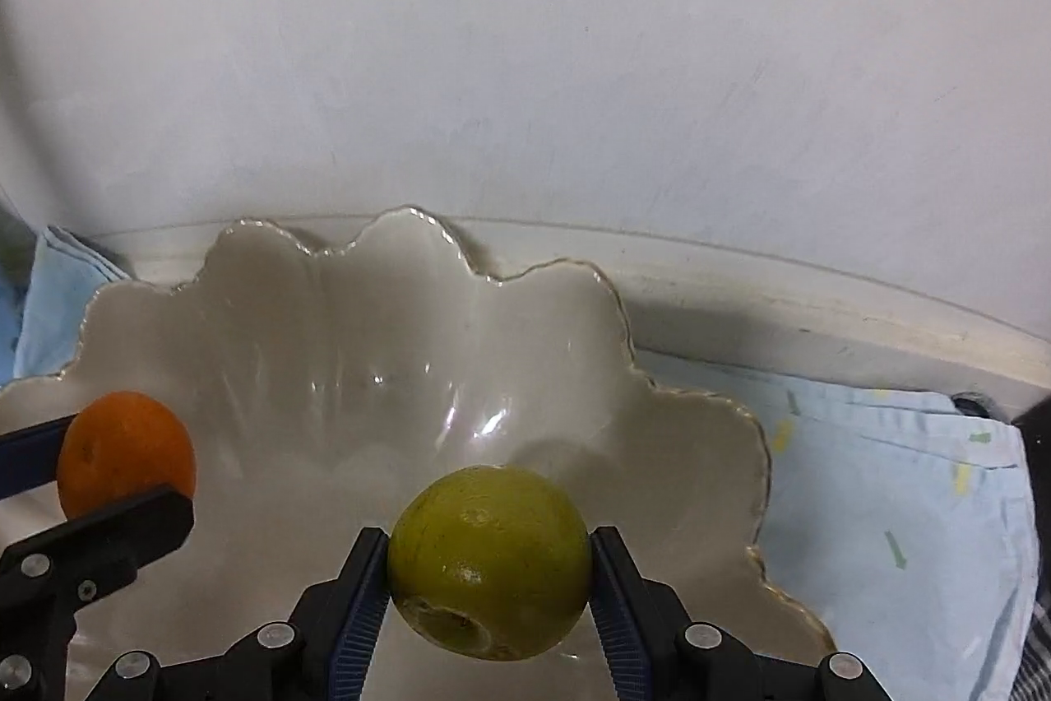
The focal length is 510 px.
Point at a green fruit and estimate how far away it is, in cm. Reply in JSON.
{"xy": [492, 562], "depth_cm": 9.7}
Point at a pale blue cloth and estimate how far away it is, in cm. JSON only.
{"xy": [893, 494], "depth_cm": 15.5}
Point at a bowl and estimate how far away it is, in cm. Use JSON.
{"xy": [284, 297], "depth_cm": 17.0}
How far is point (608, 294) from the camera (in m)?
0.14
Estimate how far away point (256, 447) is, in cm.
17.9
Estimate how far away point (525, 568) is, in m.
0.10
